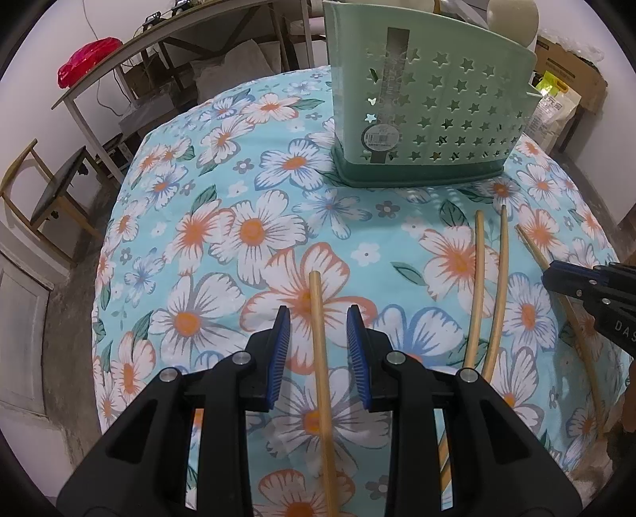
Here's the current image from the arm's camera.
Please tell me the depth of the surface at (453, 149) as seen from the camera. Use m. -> 0.160 m
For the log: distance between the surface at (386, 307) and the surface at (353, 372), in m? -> 0.042 m
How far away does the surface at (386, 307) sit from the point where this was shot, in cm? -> 13.6 cm
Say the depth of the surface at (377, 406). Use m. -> 0.064 m
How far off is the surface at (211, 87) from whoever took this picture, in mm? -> 942 mm
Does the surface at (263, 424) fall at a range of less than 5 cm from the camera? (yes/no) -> No
